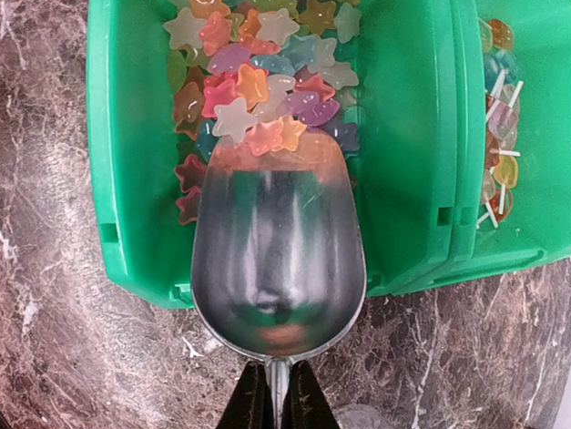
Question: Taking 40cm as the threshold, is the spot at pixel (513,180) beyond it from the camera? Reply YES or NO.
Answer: NO

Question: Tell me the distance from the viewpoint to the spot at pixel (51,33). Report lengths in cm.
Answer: The spot at pixel (51,33) sits 13.5cm from the camera.

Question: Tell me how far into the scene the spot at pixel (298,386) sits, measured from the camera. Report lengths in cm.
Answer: The spot at pixel (298,386) appears at a camera distance of 7.2cm.

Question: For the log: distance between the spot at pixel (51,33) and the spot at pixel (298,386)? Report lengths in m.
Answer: The real-world distance between the spot at pixel (51,33) and the spot at pixel (298,386) is approximately 0.228m.

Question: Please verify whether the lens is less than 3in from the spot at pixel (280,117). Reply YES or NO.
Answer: NO

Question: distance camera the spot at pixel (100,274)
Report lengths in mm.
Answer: The depth of the spot at pixel (100,274) is 158mm.

